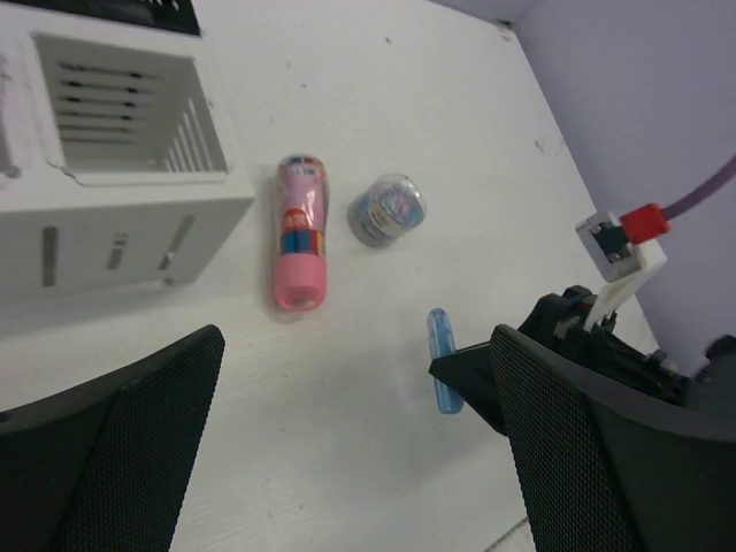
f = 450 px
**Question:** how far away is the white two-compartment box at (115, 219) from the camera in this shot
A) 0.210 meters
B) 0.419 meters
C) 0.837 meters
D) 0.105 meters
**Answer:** A)

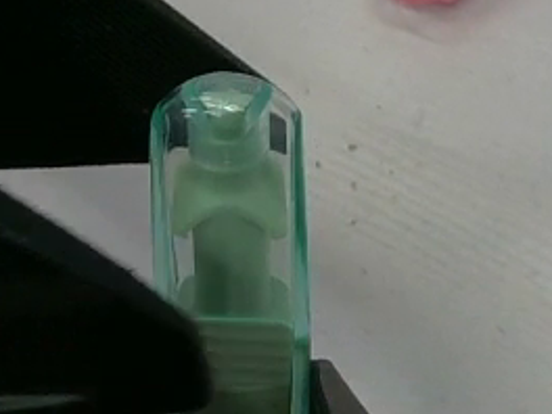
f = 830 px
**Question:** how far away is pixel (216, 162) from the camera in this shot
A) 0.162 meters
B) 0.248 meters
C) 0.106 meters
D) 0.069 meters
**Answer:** C)

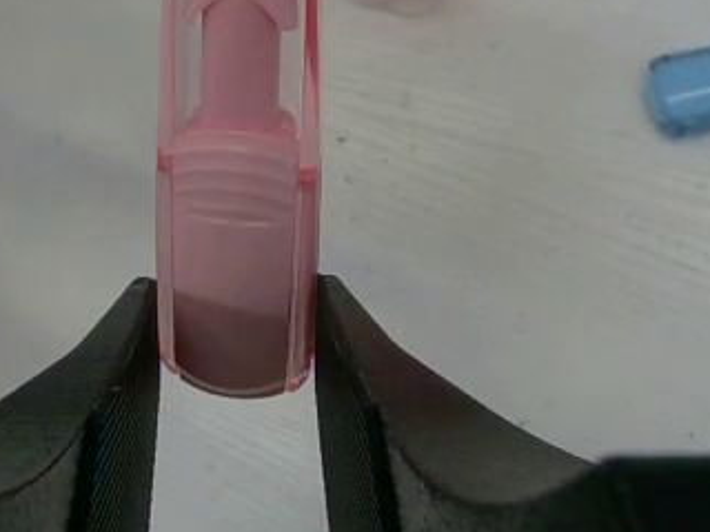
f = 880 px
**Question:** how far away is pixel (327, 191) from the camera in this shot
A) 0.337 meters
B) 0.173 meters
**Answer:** A)

